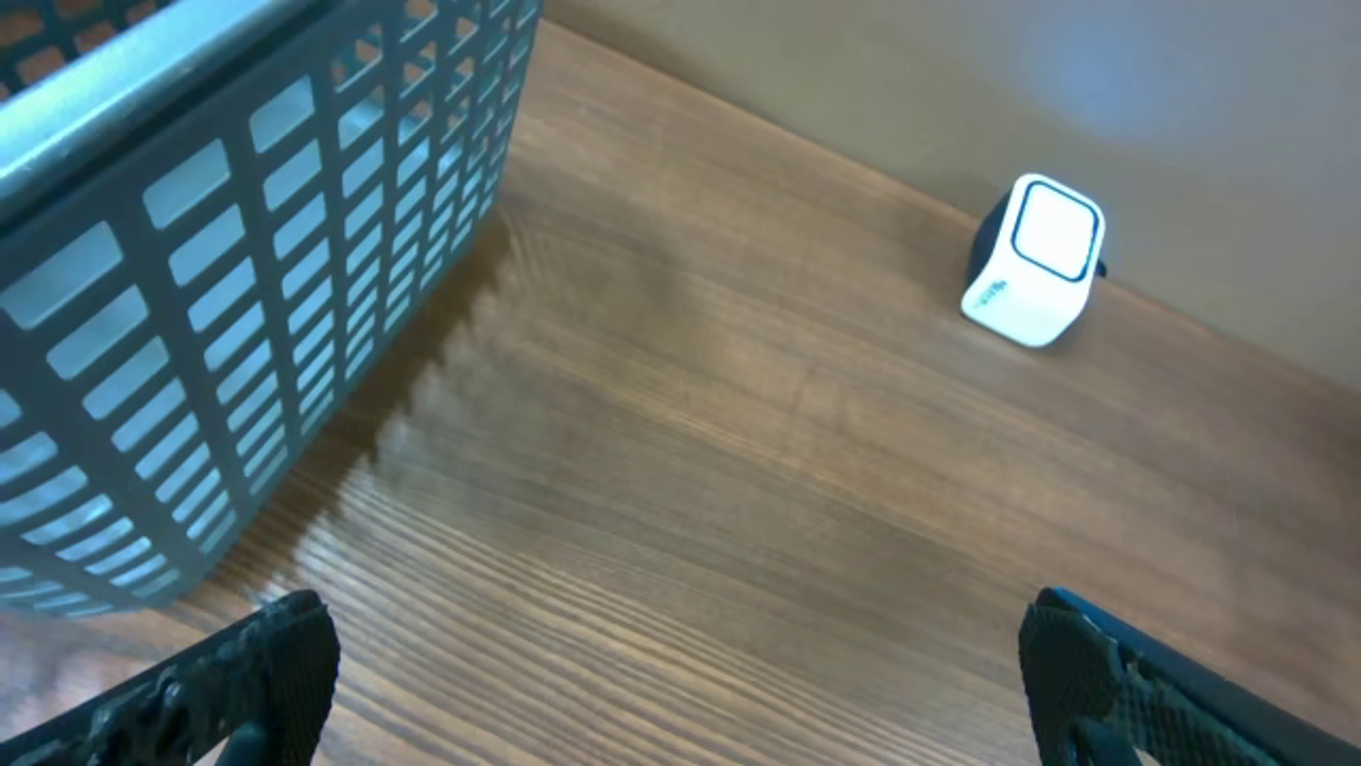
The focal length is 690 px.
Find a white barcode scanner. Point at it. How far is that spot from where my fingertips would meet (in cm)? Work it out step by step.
Where the fingertips would meet: at (676, 628), depth ≈ 9.5 cm
White barcode scanner: at (1036, 245), depth ≈ 57.6 cm
Ahead = object depth − fingertip depth = 57.6 − 9.5 = 48.1 cm
Right of the fingertips ≈ 29.8 cm
Down from the fingertips ≈ -15.0 cm
Distance = √(ahead² + right² + down²) = √(48.1² + 29.8² + (-15.0)²) = 58.5 cm
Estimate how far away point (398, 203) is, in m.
0.304
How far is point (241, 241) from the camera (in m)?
0.206
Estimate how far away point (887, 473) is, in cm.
48.9
